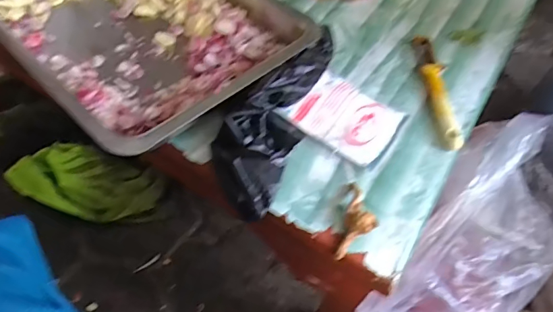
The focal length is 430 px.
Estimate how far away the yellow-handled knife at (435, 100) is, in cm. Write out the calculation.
Edges: (420, 36), (456, 150)
True span across the line of sight ≈ 13.9 cm
Apparent span = √((456 − 420)² + (150 − 36)²) = 120 px
Distance = focal length × true span / apparent span = 430 × 13.9 / 120 = 49.8 cm
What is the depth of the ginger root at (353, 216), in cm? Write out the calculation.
Edges: (355, 183), (339, 259)
True span across the line of sight ≈ 7.0 cm
Apparent span = √((355 − 339)² + (259 − 183)²) = 78 px
Distance = focal length × true span / apparent span = 430 × 7.0 / 78 = 38.6 cm
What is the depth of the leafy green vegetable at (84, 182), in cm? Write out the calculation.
Edges: (20, 158), (154, 207)
True span across the line of sight ≈ 24.2 cm
Apparent span = √((154 − 20)² + (207 − 158)²) = 143 px
Distance = focal length × true span / apparent span = 430 × 24.2 / 143 = 72.8 cm
